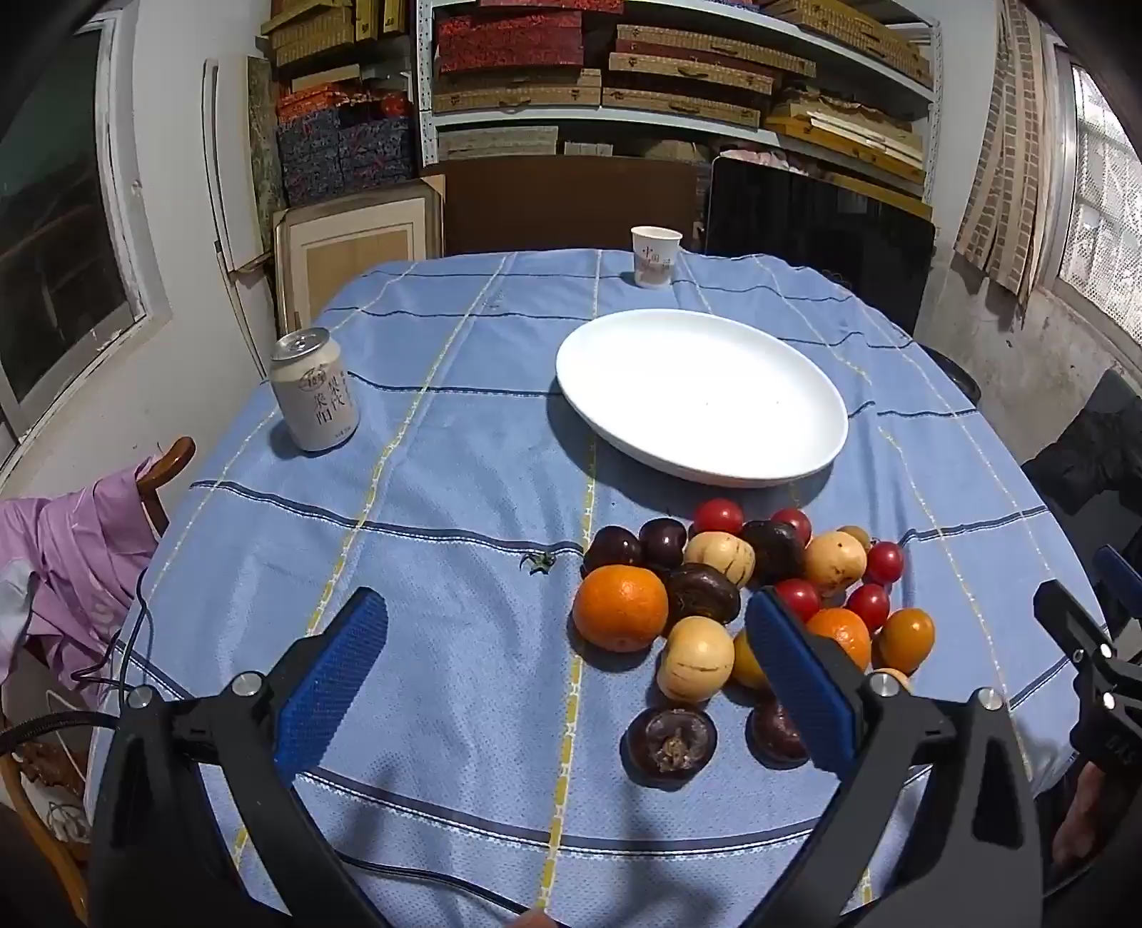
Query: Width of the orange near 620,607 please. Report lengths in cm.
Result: 4.5
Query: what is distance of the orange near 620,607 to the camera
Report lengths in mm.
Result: 191
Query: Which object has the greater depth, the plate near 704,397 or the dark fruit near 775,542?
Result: plate
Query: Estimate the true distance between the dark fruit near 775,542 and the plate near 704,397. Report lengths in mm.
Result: 182
